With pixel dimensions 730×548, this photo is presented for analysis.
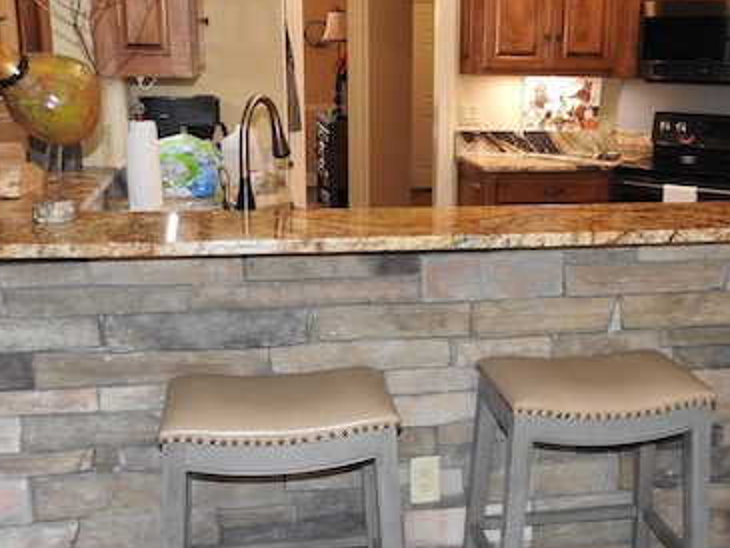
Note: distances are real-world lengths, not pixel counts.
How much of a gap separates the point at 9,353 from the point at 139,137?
71 cm

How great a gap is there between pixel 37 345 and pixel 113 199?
1058mm

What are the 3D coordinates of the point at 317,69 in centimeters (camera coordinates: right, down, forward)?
(-50, -219, 968)

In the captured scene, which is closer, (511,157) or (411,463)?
(411,463)

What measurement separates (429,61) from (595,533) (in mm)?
7593

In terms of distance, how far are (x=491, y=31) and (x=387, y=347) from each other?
2.92 meters

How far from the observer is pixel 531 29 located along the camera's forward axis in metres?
4.56

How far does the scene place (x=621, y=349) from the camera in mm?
2138

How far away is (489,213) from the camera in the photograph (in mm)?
2127

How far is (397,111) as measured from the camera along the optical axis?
703 centimetres

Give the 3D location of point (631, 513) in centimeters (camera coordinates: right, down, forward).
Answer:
(65, 59, 213)

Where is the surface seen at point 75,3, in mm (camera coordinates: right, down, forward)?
(-860, -809, 2786)

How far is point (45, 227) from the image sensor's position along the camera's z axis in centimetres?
192

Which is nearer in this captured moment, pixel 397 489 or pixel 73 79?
pixel 397 489

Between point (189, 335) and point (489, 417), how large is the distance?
69cm

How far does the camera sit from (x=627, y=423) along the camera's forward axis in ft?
5.75

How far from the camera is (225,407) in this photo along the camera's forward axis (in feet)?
5.62

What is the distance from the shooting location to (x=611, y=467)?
2206mm

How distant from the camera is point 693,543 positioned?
1.84m

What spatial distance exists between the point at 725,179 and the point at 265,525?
304 cm

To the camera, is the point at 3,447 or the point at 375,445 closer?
the point at 375,445

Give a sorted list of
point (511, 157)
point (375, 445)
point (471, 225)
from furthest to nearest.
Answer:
point (511, 157) → point (471, 225) → point (375, 445)

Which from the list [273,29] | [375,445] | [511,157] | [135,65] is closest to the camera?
[375,445]
